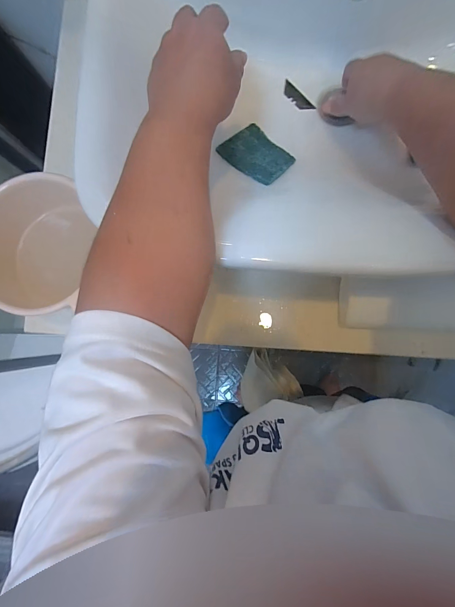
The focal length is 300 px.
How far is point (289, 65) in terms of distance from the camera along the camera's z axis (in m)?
0.416

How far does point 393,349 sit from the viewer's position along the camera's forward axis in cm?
39.0

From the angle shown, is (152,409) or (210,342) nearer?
(152,409)

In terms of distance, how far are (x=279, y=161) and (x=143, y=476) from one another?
1.180 feet

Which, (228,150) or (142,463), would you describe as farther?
(228,150)

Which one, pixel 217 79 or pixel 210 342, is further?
pixel 210 342

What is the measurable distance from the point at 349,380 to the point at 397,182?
0.991 metres

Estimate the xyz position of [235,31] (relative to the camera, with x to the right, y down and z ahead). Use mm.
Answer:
(11, -349, 390)

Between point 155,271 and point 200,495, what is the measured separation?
0.143m

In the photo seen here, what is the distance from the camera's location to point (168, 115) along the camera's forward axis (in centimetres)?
21.8

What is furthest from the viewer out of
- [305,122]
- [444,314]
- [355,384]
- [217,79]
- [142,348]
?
[355,384]

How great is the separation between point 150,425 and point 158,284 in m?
0.087

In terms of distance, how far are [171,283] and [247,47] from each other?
15.37 inches

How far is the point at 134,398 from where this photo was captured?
0.175 meters

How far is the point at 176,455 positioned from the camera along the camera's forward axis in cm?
17.7

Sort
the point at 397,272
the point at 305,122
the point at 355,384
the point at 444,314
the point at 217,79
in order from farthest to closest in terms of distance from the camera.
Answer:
1. the point at 355,384
2. the point at 305,122
3. the point at 397,272
4. the point at 444,314
5. the point at 217,79

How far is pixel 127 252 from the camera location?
0.197m

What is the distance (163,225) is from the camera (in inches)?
8.00

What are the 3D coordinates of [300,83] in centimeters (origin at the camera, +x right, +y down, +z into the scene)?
(10.0, -30.2, 41.7)

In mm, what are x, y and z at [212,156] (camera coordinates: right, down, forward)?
(-17, -173, 357)

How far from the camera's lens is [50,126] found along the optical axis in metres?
0.461

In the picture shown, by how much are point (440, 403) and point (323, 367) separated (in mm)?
453

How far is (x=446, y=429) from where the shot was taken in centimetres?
20.7
